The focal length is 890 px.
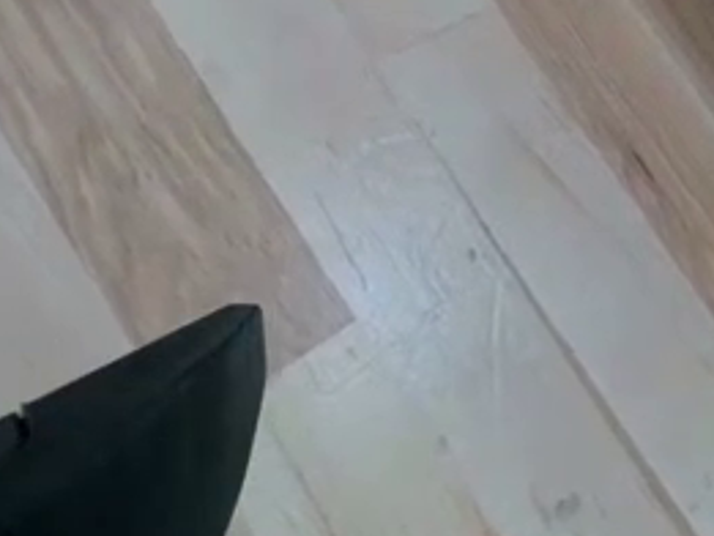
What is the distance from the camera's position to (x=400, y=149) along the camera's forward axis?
23.7cm

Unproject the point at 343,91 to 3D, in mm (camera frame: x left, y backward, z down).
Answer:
(3, -237, -47)

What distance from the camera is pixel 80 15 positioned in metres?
0.227

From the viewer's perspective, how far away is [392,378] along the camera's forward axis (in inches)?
8.69

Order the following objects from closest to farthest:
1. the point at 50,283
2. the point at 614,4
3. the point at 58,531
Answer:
the point at 58,531
the point at 50,283
the point at 614,4

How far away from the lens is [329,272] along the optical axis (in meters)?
0.224

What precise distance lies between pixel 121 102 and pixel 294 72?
0.044 m

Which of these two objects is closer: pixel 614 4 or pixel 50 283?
pixel 50 283

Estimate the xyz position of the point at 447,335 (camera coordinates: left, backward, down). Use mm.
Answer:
(-23, -226, 17)

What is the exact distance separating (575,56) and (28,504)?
0.738 feet

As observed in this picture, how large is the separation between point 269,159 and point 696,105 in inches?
5.25

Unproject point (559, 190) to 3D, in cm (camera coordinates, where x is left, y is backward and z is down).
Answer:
(-5.7, -24.4, -2.2)

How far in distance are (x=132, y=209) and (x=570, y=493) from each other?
127 mm

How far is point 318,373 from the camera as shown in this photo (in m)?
0.217

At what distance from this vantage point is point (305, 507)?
0.685 ft

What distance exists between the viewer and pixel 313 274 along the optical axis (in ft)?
0.731

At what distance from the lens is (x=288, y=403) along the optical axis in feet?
0.701

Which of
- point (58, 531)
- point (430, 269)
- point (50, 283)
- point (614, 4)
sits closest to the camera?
point (58, 531)

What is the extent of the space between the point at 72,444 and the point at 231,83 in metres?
0.168

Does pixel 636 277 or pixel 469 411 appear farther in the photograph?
pixel 636 277

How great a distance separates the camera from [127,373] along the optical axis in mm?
89

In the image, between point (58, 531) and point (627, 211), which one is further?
point (627, 211)
